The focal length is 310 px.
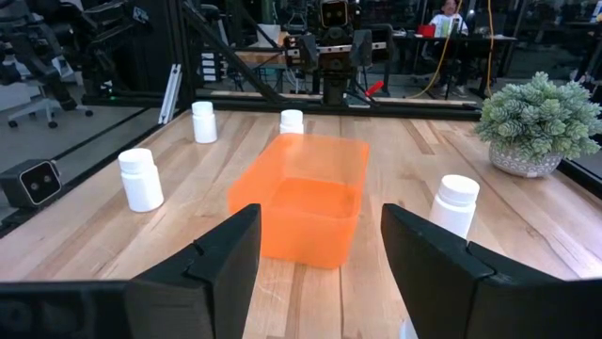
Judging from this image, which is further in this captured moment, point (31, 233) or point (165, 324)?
point (31, 233)

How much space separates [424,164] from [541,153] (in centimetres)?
15.5

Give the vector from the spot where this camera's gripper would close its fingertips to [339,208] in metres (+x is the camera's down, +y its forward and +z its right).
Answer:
(0.031, 0.283, 0.040)

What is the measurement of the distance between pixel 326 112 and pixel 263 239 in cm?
48.7

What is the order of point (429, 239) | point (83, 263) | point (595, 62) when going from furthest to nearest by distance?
point (595, 62), point (83, 263), point (429, 239)

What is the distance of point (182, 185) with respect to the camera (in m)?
0.44

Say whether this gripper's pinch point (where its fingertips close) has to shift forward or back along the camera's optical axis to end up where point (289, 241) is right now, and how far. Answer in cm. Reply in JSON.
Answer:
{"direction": "forward", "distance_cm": 18.2}

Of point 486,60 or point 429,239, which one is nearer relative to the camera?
point 429,239

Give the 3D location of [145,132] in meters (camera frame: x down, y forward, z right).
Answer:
(-0.075, 0.614, -0.310)

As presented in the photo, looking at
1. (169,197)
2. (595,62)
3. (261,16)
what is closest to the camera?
(169,197)

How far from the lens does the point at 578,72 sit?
3.43 metres

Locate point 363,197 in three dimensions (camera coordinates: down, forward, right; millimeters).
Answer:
(38, 419, 88)

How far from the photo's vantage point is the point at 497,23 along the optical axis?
3415 millimetres

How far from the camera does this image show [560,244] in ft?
1.11

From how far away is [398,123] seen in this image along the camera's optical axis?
681mm

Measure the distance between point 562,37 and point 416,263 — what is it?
4.62 meters

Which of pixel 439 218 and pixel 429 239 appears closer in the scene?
pixel 429 239

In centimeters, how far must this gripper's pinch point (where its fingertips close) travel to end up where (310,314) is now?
17.8

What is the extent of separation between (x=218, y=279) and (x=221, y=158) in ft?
1.53

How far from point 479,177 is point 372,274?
11.14 inches

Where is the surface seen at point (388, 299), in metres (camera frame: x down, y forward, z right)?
(0.115, 0.269, 0.078)

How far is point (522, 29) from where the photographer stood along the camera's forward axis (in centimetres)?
339.5

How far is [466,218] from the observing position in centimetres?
30.9

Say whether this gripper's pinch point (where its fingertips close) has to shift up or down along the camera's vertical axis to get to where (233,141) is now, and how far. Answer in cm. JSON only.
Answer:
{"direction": "up", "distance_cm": 7.1}

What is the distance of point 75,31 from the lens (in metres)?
0.68

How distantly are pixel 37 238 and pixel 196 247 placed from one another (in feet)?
1.20

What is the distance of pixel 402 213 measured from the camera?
94 mm
